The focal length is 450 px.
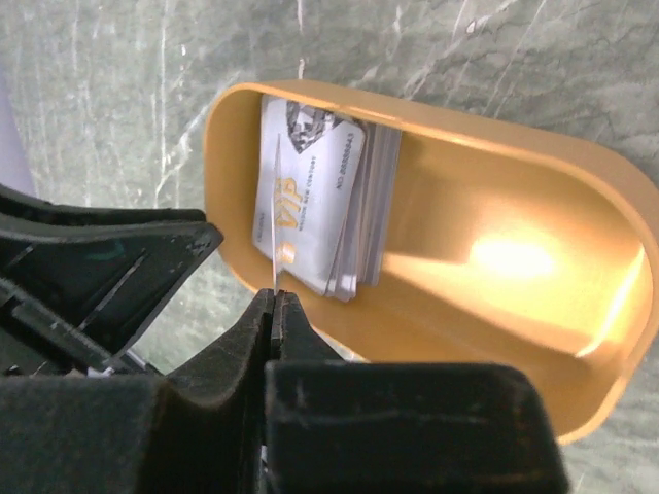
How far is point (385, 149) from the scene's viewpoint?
184 mm

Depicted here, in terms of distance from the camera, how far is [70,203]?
0.496 m

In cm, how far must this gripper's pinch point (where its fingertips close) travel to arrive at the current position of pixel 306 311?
7.1

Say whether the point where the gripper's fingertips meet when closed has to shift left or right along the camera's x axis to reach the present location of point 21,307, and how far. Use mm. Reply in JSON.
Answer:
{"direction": "left", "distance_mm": 111}

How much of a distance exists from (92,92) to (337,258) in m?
0.302

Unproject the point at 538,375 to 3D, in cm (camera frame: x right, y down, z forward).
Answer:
(8.1, 5.0, 18.0)

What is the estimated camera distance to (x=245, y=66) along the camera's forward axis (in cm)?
24.2

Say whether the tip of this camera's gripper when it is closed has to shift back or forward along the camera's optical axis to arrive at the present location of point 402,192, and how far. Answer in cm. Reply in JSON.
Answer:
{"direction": "forward", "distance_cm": 5.0}

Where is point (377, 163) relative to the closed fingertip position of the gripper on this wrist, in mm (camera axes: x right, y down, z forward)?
(36, -52, 35)

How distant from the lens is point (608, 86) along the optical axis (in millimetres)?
144

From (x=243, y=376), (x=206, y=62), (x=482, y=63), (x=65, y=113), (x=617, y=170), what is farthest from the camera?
(x=65, y=113)

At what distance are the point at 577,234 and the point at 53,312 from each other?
0.208m

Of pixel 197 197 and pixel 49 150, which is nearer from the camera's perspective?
pixel 197 197

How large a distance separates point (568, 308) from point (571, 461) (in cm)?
7.2

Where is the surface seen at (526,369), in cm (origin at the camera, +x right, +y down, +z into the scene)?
(7.8, 4.9, 18.3)

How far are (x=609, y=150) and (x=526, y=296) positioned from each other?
0.062 meters

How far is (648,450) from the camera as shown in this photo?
17.2 cm

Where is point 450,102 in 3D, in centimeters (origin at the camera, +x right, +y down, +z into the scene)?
(4.7, -5.6, 17.7)

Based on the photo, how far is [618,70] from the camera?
5.55 inches

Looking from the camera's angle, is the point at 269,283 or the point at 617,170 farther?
the point at 269,283

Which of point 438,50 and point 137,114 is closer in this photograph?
point 438,50

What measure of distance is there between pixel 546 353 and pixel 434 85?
11.4 centimetres

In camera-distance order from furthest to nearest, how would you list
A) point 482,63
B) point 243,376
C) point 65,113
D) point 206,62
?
point 65,113 > point 206,62 > point 482,63 > point 243,376

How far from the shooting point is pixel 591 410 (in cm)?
14.0

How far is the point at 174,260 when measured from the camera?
0.213 m

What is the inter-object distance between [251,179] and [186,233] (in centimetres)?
4.5

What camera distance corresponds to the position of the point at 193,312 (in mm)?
378
